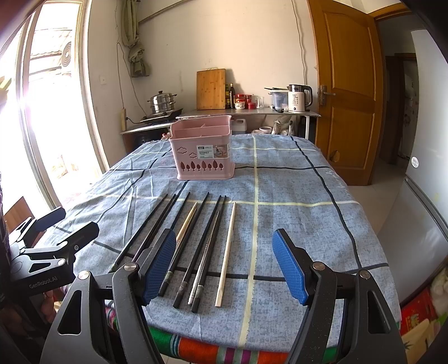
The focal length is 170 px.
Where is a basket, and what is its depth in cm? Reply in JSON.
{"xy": [199, 142], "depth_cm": 38.4}
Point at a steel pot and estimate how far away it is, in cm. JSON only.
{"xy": [162, 102], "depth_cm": 144.6}
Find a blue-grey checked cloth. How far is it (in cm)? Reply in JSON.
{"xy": [283, 185], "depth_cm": 36.6}
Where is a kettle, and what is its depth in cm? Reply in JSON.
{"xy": [297, 102], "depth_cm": 114.7}
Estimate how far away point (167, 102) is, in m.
1.47
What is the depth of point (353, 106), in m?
1.10
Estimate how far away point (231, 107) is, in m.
1.63
